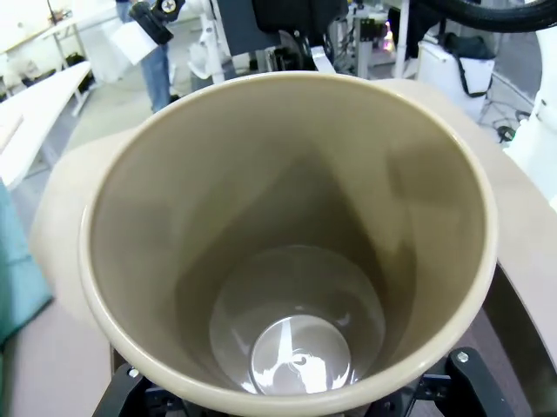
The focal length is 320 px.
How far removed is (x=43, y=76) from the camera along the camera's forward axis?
2.088m

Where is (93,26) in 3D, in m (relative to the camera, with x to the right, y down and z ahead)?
(-1.641, -1.674, 2.140)

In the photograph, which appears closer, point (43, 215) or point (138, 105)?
point (43, 215)

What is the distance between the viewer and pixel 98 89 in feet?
8.119

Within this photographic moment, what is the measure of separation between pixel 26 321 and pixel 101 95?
2.746 metres

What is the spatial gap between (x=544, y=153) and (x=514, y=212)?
9.46 inches

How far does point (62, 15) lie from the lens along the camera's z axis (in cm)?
242.1

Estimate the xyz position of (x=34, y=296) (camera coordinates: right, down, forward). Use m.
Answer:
(-0.232, 0.080, 0.232)

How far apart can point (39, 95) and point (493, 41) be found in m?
3.594

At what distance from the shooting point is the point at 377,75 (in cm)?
223.1

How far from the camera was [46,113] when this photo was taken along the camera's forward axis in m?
0.566

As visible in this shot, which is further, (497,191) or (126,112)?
(126,112)

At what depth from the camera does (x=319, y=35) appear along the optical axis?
0.173 metres

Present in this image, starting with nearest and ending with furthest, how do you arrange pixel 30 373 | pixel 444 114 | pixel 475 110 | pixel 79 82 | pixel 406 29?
1. pixel 30 373
2. pixel 444 114
3. pixel 79 82
4. pixel 406 29
5. pixel 475 110

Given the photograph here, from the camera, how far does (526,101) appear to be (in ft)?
6.543

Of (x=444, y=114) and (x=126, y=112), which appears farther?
(x=126, y=112)

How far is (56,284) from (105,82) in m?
2.986

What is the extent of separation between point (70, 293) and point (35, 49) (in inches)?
125.19

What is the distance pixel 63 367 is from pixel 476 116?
91.56 inches

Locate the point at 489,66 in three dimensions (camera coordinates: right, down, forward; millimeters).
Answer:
(1288, -892, 1464)

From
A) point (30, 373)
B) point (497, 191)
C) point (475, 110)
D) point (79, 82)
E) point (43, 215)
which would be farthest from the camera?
point (475, 110)

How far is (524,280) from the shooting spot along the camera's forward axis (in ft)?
0.703

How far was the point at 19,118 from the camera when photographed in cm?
54.7
